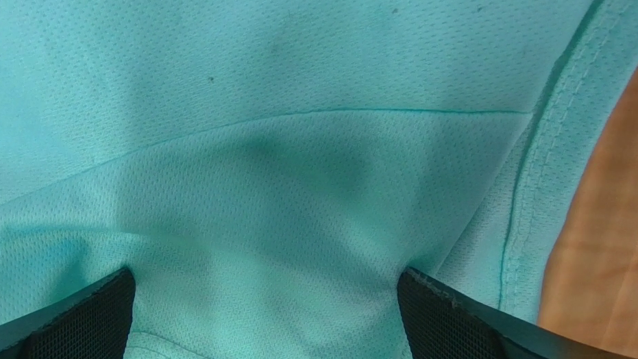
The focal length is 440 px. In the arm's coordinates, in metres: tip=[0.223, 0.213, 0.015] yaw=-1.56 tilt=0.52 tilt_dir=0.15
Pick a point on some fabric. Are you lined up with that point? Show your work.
Fabric: pixel (265, 139)
Spot straight below the gripper: (268, 273)
Gap right in the image ~ -0.001 m
Gap up in the image ~ 0.046 m
Image right, in the arm's axes = (cos(yaw), sin(yaw)) = (cos(-1.56), sin(-1.56)) = (0.011, -1.000)
Image up, in the arm's axes = (-sin(yaw), cos(yaw)) = (1.000, 0.011)
Move = gap right * image right + gap up * image up = -0.001 * (0.011, -1.000) + 0.046 * (1.000, 0.011) = (0.046, 0.002) m
Target = tip + move = (0.223, 0.213) + (0.046, 0.002) = (0.269, 0.215) m
Length of the move = sqrt(0.046**2 + 0.002**2) = 0.046 m
Lined up (within 0.02 m)? 0.046 >= 0.02, so no
